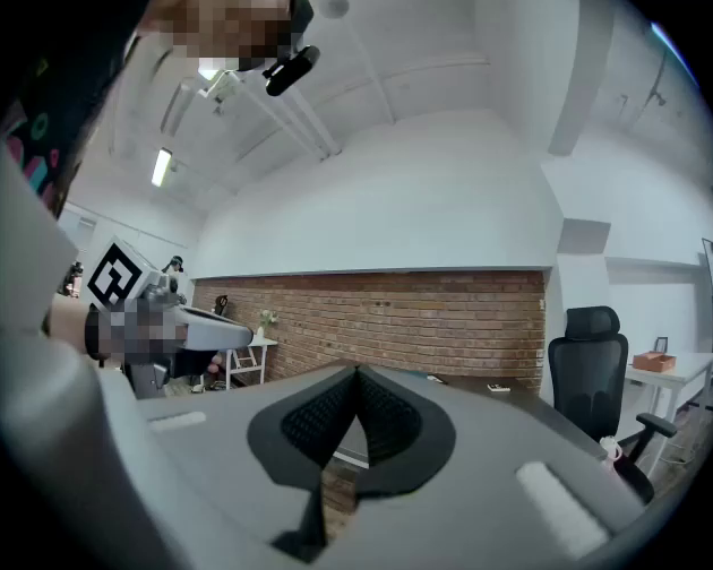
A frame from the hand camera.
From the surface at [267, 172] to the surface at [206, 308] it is nine feet.
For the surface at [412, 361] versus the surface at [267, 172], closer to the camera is the surface at [412, 361].
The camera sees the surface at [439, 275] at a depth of three feet.
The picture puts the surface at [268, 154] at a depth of seven feet.
